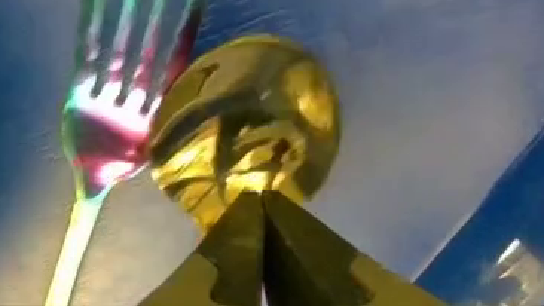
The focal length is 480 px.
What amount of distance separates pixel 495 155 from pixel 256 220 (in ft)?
0.223

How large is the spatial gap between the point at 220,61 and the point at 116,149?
0.115 feet

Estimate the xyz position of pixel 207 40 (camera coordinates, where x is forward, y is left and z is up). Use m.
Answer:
(0.103, 0.014, 0.024)

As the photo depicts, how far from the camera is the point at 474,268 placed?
0.456 feet

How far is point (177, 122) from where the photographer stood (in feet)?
0.352

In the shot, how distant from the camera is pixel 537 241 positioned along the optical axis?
0.433ft

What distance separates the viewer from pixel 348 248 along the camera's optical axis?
0.255ft

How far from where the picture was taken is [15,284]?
0.140 metres

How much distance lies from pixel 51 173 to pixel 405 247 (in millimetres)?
97

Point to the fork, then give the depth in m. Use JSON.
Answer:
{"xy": [122, 80], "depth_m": 0.106}

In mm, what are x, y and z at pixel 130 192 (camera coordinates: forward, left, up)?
(125, 38, -10)

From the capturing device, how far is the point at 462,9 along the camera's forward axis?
0.340 ft

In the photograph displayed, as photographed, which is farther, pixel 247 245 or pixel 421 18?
pixel 421 18

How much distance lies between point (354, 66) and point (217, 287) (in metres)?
0.064

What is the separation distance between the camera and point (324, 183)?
0.412 feet

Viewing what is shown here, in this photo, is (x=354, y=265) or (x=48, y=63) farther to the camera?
(x=48, y=63)

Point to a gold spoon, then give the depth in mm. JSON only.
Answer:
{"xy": [245, 132], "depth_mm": 106}

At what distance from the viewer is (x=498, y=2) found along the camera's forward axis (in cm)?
10.3
